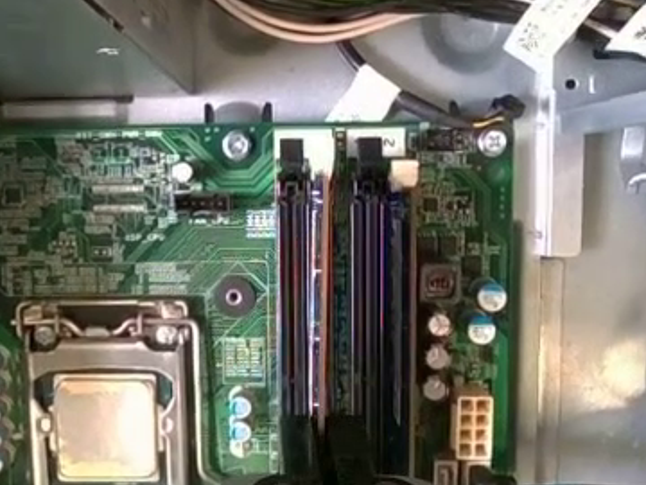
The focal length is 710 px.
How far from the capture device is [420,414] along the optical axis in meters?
0.20

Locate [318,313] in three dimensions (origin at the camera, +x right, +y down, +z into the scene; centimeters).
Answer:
(-0.1, 1.9, 18.7)

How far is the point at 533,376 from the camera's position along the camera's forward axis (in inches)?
8.88

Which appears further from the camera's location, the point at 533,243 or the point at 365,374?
the point at 533,243

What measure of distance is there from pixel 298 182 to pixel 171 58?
4.7cm

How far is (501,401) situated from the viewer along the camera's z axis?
21.3cm

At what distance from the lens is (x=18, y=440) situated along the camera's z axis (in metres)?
0.20

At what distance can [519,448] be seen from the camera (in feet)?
0.74

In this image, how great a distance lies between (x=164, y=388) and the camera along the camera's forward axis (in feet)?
0.67

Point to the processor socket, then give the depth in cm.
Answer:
[108,430], 20.2 cm

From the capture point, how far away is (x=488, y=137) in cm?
20.4

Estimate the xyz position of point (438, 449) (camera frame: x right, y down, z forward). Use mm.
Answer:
(33, 59, 205)

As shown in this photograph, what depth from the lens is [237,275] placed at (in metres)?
0.20

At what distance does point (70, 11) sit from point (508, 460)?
18.1 centimetres

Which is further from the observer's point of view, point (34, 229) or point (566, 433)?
point (566, 433)

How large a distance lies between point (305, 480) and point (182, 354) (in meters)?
0.09

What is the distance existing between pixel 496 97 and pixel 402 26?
1.36 inches

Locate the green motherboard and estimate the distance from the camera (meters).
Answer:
(88, 223), 0.201 meters
